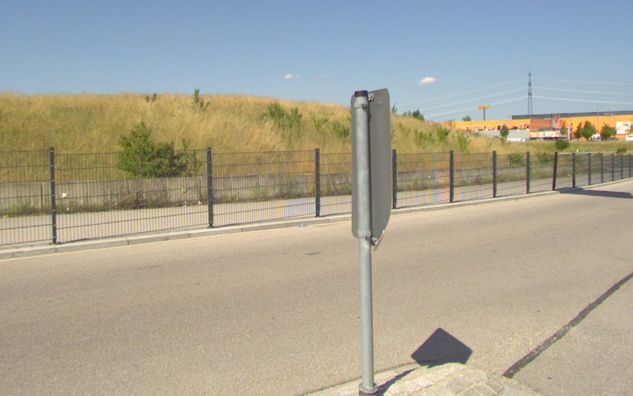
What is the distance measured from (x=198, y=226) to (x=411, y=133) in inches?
1204

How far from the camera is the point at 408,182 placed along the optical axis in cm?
2079

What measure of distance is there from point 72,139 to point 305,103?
796 inches

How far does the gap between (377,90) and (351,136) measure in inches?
1057

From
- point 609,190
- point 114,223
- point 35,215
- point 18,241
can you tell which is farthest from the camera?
point 609,190

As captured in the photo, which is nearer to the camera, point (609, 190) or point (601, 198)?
point (601, 198)

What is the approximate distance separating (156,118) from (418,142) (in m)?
18.6

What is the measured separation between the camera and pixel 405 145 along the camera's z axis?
3282 centimetres

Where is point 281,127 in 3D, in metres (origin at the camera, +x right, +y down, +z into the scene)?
(-1.71, -3.28, 24.87)

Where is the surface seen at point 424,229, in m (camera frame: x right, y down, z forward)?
(1.92, 0.53, 9.65)

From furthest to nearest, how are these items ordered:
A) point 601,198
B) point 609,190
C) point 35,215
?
point 609,190 → point 601,198 → point 35,215

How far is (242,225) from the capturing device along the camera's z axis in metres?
8.85

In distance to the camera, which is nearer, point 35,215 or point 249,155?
point 35,215

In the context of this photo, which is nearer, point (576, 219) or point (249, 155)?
point (576, 219)

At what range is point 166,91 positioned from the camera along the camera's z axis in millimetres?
34523

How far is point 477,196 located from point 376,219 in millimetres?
7213

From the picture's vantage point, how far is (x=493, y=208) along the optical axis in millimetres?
13243

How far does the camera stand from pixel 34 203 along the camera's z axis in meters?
11.1

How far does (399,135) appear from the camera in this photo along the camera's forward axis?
33105 mm

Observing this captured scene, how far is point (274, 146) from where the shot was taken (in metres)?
22.0

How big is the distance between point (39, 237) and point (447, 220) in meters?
7.64

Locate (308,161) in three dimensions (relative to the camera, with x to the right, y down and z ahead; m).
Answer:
(-0.39, -1.53, 22.38)

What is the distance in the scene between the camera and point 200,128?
20229 mm
